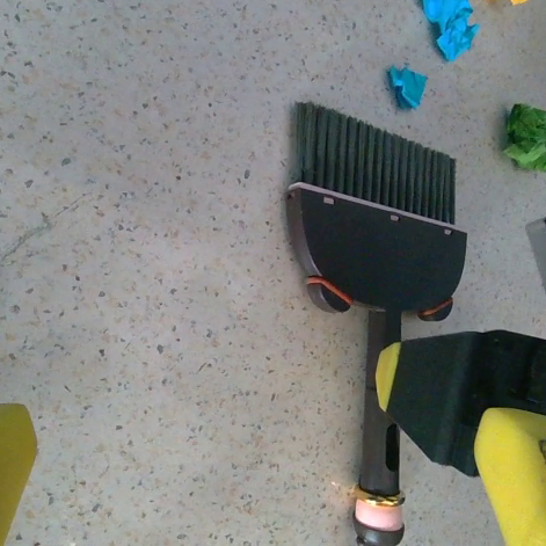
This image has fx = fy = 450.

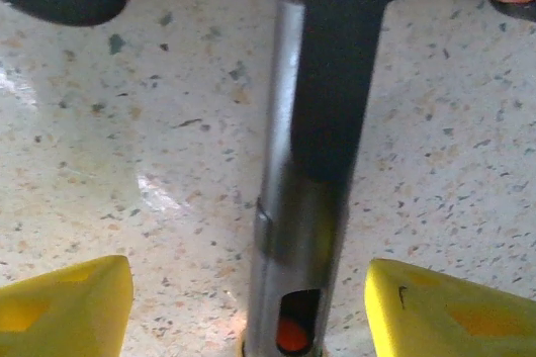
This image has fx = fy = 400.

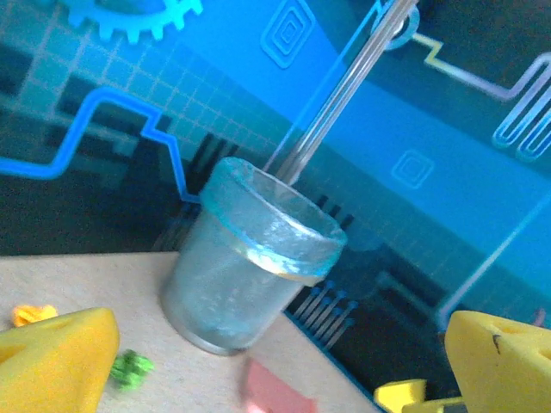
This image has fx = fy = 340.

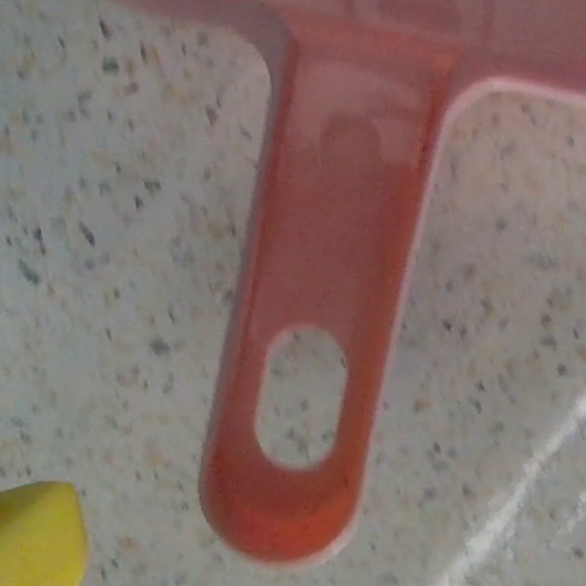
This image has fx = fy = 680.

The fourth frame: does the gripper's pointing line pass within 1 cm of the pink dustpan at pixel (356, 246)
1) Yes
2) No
2
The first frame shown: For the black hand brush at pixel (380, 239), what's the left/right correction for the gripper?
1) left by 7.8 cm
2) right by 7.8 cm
2
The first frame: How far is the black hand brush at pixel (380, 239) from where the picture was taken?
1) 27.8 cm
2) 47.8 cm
1
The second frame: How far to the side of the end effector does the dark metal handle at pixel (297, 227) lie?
right by 1.1 cm
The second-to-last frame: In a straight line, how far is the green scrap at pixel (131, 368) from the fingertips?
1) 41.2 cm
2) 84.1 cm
1
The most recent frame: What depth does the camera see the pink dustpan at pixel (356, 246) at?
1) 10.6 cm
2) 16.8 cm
1
